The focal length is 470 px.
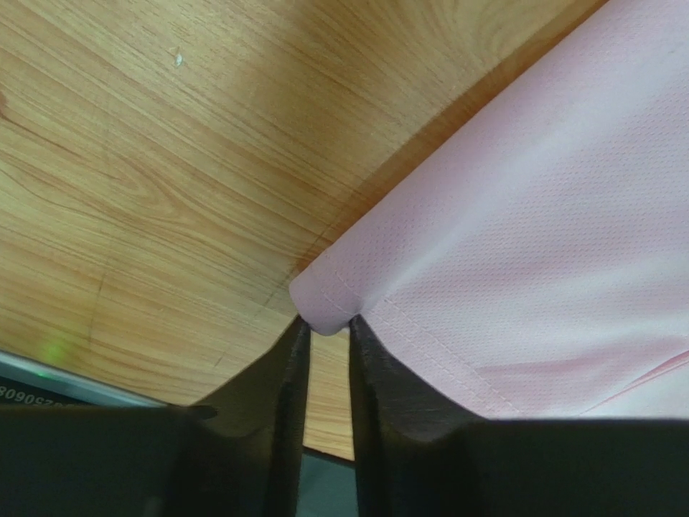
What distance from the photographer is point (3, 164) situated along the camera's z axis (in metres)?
0.119

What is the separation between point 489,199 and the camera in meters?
0.133

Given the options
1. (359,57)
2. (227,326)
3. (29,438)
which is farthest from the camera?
(227,326)

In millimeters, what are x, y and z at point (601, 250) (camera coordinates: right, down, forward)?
(80, -2, 148)

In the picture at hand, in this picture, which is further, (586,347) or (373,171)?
(586,347)

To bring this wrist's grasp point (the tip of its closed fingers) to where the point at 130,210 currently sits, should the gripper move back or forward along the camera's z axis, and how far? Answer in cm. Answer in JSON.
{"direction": "back", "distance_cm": 1.9}

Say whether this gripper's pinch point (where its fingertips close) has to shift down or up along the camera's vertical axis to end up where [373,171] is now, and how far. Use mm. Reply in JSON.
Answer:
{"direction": "up", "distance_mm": 44}

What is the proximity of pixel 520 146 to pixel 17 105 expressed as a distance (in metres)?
0.127

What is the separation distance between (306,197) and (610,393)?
152 mm

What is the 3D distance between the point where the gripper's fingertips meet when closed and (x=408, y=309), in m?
0.027

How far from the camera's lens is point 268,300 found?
0.501 ft

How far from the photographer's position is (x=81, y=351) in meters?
0.159

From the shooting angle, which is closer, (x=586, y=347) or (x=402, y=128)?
(x=402, y=128)

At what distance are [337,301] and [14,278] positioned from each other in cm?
10.0

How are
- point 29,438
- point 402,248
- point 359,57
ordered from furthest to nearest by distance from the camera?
1. point 402,248
2. point 359,57
3. point 29,438

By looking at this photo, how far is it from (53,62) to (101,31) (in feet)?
0.047

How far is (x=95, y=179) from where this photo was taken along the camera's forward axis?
0.124 m

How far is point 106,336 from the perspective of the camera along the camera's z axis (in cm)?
15.5

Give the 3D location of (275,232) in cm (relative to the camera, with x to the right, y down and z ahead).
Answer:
(-2.0, -0.8, 13.8)

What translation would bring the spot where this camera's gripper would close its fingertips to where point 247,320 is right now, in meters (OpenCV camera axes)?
(-0.028, 0.001, 0.008)

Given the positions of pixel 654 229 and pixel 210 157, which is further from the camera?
pixel 654 229

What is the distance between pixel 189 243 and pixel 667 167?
0.461ft

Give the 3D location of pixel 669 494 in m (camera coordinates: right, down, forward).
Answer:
(0.021, 0.015, 0.030)

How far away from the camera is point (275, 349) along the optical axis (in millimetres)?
110

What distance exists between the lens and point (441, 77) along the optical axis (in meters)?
0.116

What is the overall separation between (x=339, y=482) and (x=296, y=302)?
0.117 metres

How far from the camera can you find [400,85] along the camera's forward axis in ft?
0.383
